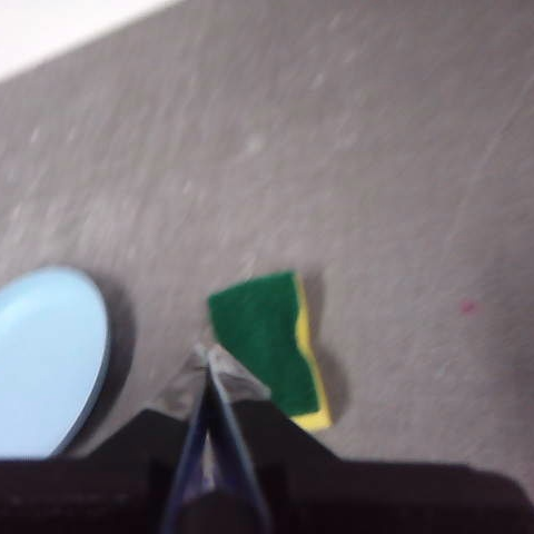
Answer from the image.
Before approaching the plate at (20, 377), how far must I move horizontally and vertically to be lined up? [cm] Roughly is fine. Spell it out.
Seventeen centimetres to the left; nineteen centimetres down
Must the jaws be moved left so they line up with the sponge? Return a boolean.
False
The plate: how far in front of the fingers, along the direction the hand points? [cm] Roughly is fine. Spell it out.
Twenty-eight centimetres
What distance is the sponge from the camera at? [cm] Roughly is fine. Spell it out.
Thirty-three centimetres
